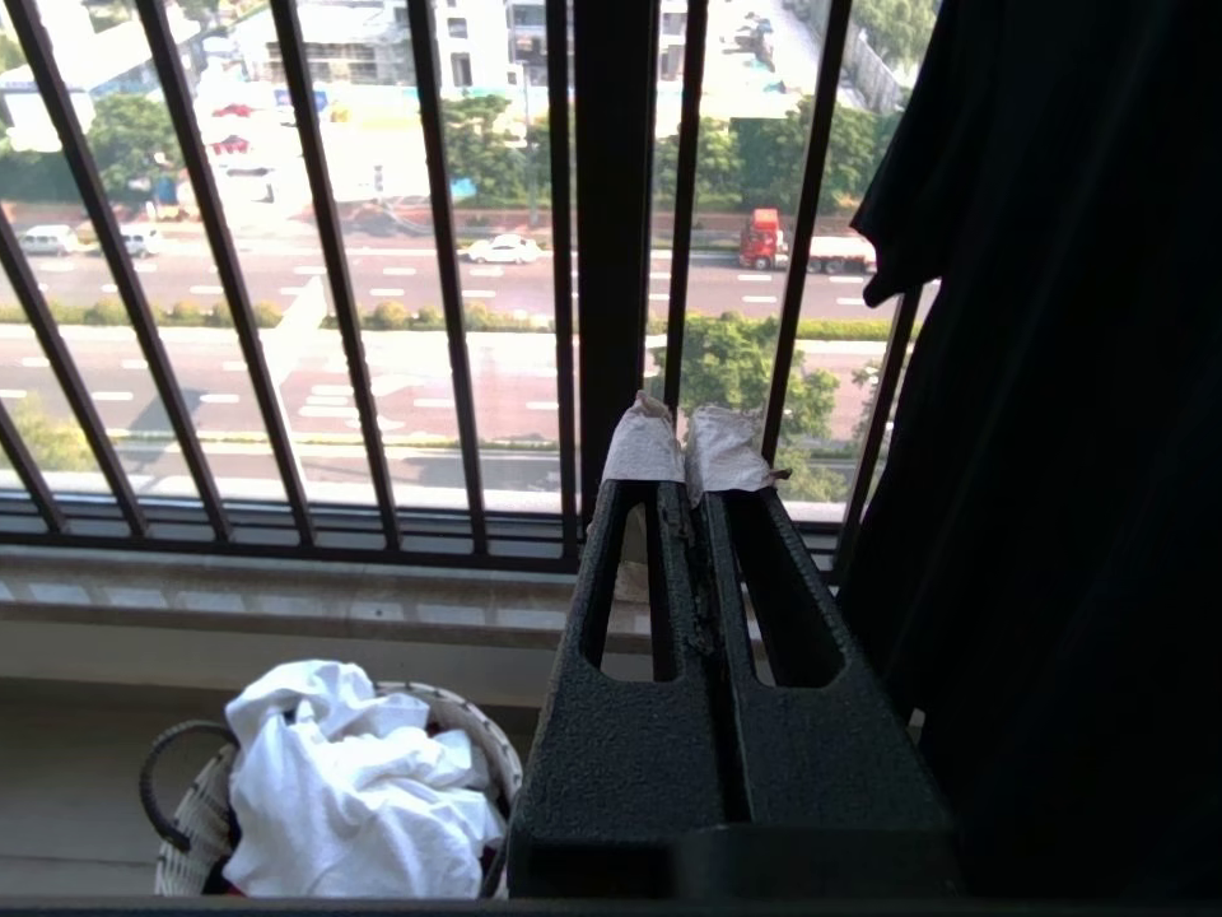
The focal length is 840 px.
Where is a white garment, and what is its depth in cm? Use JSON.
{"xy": [367, 817], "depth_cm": 83.0}
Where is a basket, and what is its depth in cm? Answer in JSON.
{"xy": [196, 832], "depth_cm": 92.2}
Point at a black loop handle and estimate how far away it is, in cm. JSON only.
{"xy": [191, 727], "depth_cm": 92.7}
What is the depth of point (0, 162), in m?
0.91
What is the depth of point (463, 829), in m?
0.87
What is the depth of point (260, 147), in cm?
88.3
